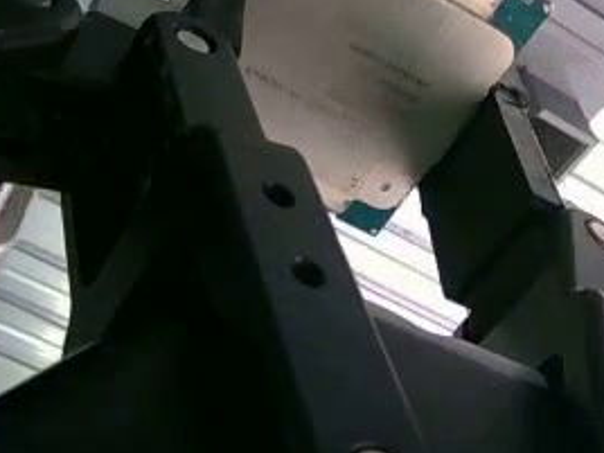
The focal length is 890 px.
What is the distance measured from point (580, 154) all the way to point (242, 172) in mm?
342

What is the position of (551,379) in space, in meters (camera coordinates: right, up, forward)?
(0.026, -0.016, 0.098)

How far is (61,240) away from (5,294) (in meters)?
0.051

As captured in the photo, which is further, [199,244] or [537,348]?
[537,348]

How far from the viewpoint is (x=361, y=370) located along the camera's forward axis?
0.072 meters

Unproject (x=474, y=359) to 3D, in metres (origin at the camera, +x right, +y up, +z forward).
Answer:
(0.017, -0.013, 0.092)

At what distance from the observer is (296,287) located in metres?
0.076

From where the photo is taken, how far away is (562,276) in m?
0.111

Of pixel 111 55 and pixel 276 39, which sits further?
pixel 276 39

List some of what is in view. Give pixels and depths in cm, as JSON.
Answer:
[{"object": "cpu", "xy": [375, 68], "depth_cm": 13.8}]

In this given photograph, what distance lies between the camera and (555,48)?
412 millimetres

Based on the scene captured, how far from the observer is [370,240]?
488mm

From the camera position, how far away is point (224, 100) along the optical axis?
0.098 metres

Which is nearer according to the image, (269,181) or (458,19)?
(269,181)

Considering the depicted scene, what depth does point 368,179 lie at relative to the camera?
15.1 centimetres

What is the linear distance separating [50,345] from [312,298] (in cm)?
48.8

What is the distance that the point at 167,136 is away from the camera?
0.092 m

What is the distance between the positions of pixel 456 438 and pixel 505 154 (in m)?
0.061
